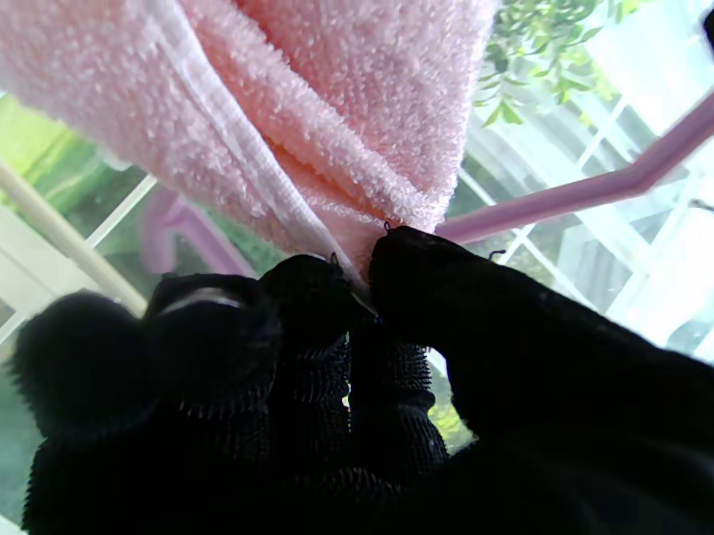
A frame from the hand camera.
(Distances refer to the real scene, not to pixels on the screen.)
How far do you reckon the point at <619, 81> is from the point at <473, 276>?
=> 769 mm.
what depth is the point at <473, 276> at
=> 80 mm.
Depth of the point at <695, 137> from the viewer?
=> 137 mm.
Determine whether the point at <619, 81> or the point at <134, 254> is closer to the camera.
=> The point at <134, 254>.
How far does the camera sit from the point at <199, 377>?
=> 60 mm.
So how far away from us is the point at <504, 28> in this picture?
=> 619 mm.
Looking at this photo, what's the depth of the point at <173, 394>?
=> 59 mm.
